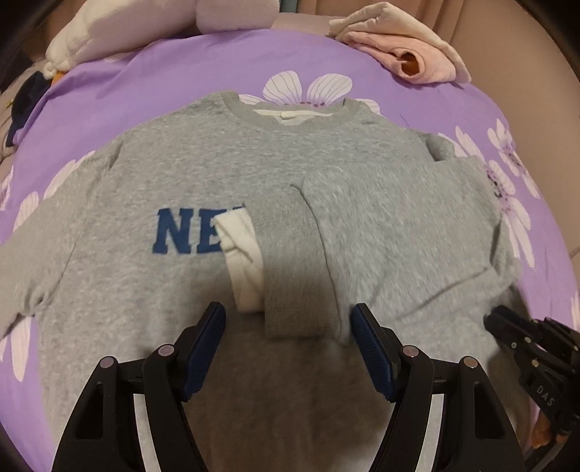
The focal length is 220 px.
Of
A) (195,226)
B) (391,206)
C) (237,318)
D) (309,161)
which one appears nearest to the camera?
(237,318)

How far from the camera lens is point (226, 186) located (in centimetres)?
15.7

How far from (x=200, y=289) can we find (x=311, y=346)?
6.8 cm

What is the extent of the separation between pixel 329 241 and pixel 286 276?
3.2cm

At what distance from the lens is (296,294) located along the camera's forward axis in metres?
0.113

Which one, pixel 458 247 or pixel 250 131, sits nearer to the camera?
pixel 458 247

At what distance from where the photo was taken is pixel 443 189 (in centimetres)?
17.7

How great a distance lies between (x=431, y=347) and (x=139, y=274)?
0.189 meters

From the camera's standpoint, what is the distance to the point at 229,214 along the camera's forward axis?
12.8cm

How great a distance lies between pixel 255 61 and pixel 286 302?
337mm

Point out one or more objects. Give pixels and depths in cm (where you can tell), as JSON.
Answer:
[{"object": "white plush toy", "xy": [108, 26]}, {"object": "purple flowered bedsheet", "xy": [127, 83]}, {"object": "small grey sweatshirt", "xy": [181, 174], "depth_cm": 15.7}, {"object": "white inner cuff", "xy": [243, 269], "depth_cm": 12.0}, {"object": "ribbed cuff", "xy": [293, 275], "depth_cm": 11.7}, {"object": "folded pink garment", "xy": [409, 47]}]

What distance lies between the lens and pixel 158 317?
0.345 ft

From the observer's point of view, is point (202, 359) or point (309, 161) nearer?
point (202, 359)

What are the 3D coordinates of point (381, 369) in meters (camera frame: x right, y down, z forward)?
(0.034, 0.043, 0.068)

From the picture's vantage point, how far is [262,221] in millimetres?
127

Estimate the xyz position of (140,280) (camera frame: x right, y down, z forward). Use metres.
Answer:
(-0.090, 0.019, 0.113)

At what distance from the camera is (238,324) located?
111 millimetres

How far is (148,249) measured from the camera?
0.403 feet
